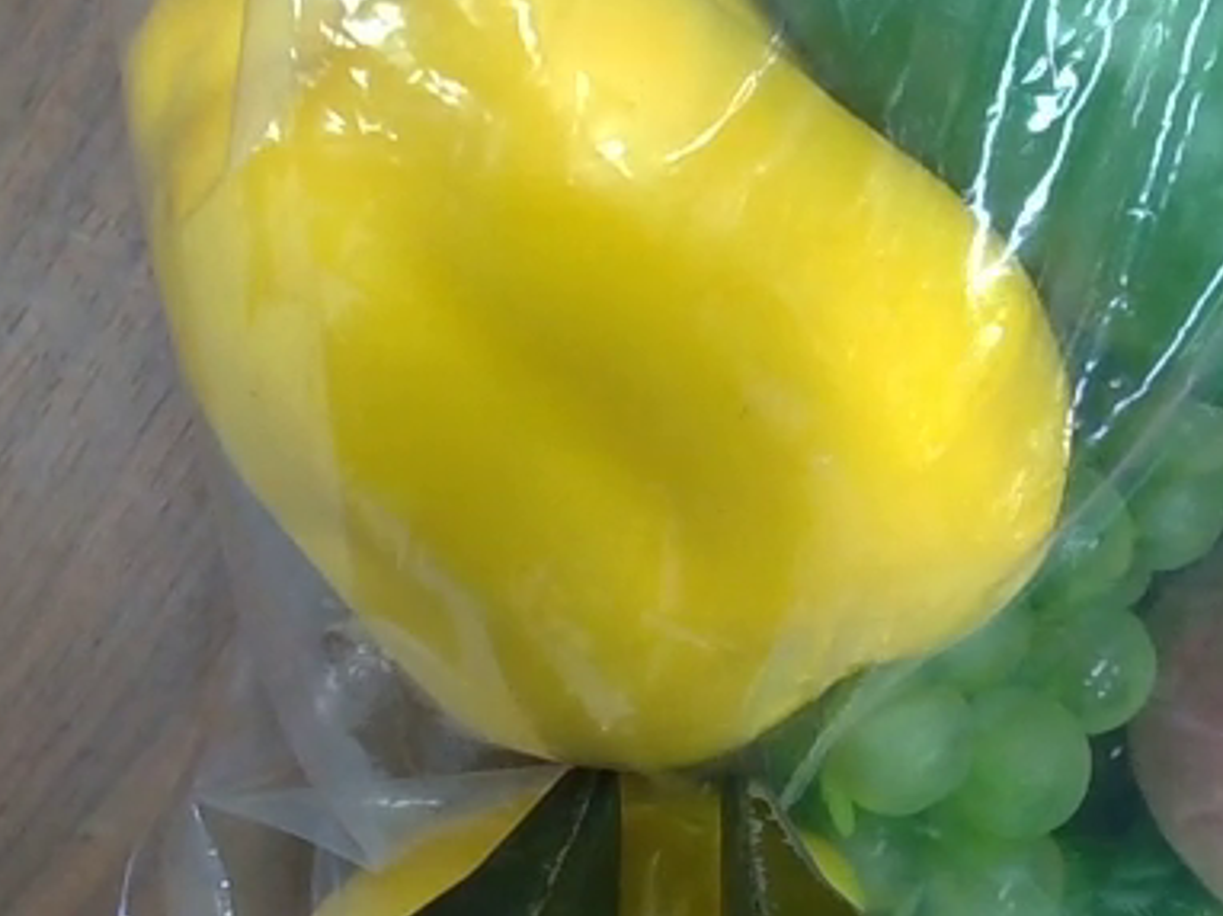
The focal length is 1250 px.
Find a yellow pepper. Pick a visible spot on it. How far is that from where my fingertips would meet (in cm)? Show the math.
Where the fingertips would meet: at (668, 799), depth ≈ 14.8 cm
Yellow pepper: at (648, 398), depth ≈ 11.7 cm
Ahead = object depth - fingertip depth = 11.7 - 14.8 = -3.1 cm
Right of the fingertips ≈ 0.0 cm
Down from the fingertips ≈ -4.3 cm
Total distance = √(ahead² + right² + down²) = √((-3.1)² + 0.0² + (-4.3)²) = 5.3 cm
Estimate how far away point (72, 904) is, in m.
0.184
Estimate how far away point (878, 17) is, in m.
0.128
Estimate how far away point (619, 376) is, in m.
0.116
